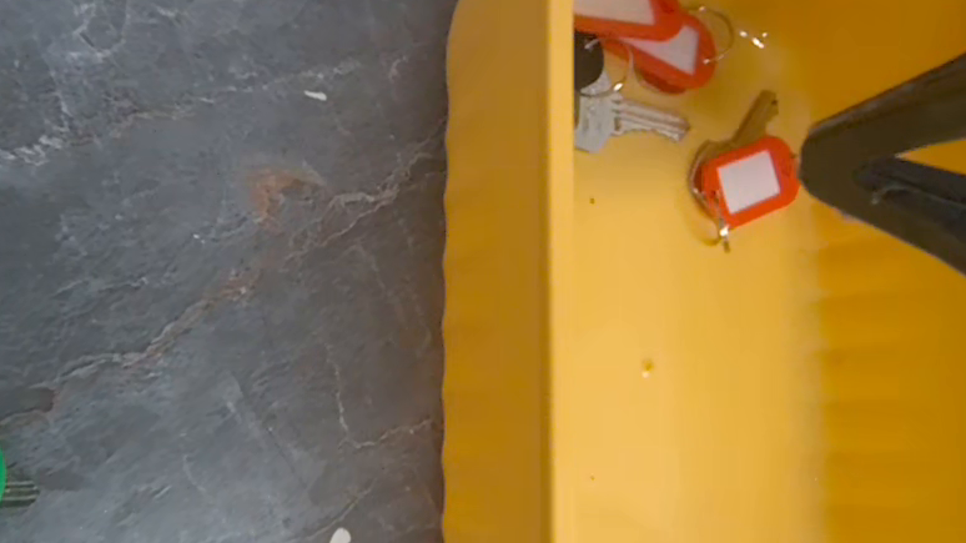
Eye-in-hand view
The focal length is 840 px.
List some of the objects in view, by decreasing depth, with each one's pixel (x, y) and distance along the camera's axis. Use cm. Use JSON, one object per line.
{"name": "red key tag", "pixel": [755, 180], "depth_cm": 26.3}
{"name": "red key tag", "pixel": [684, 63], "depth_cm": 25.3}
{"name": "silver metal key", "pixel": [603, 112], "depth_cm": 24.5}

